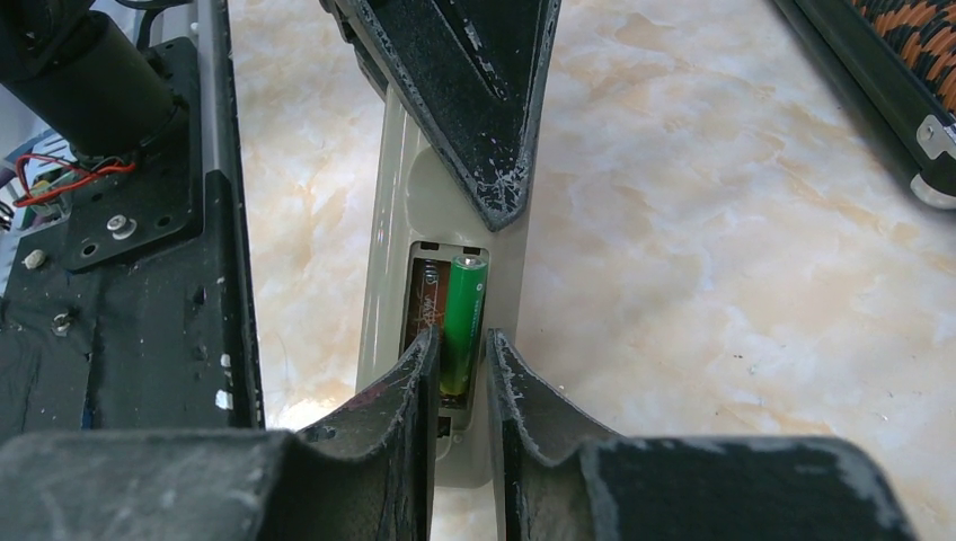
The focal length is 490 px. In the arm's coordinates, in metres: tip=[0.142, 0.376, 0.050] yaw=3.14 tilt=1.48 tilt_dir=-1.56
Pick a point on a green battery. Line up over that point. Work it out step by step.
Green battery: at (469, 267)
Spot straight below the gripper: (465, 341)
Gap right in the picture ≈ 0.004 m
Gap up in the picture ≈ 0.014 m
Picture right, in the arm's axes = (cos(yaw), sin(yaw)) = (cos(3.14), sin(3.14)) = (-1.000, 0.002)
Picture up, in the arm's axes = (-sin(yaw), cos(yaw)) = (-0.002, -1.000)
Move = gap right · picture right + gap up · picture up = 0.004 · (-1.000, 0.002) + 0.014 · (-0.002, -1.000) = (-0.004, -0.014) m
New position = tip + move = (0.142, 0.376) + (-0.004, -0.014) = (0.138, 0.362) m
Distance to move = √((-0.004)² + (-0.014)²) = 0.015 m
Already lined up (within 0.02 m)? 0.015 < 0.02, so yes
